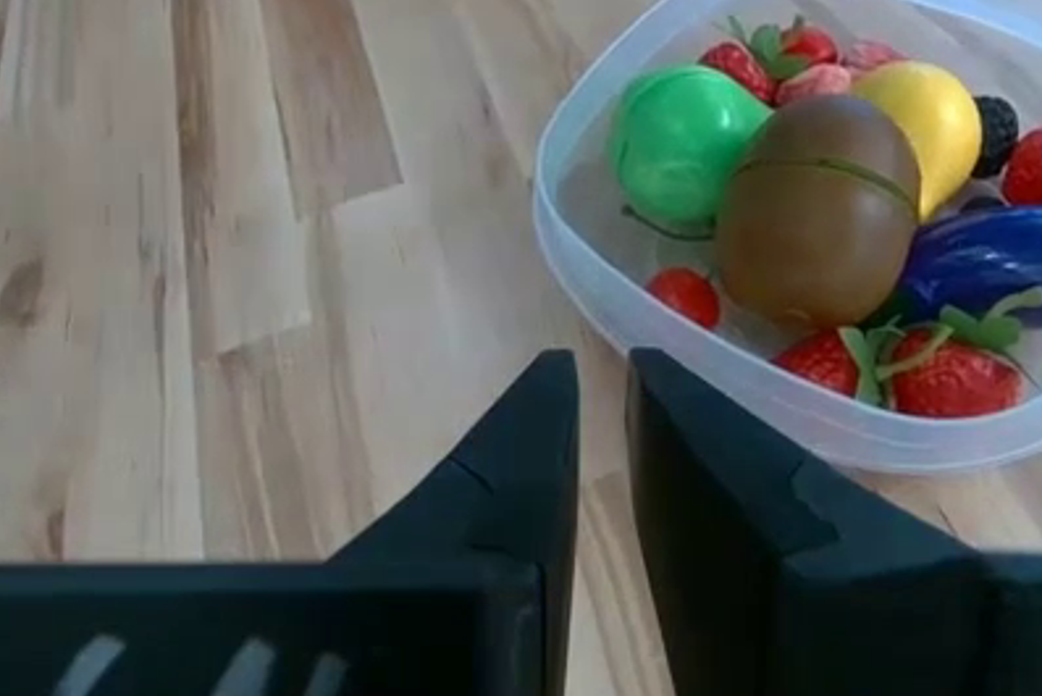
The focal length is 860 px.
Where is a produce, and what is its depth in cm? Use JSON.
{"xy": [914, 90], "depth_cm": 25.8}
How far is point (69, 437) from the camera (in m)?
0.287
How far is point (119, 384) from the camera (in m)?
0.297
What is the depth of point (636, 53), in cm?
29.3
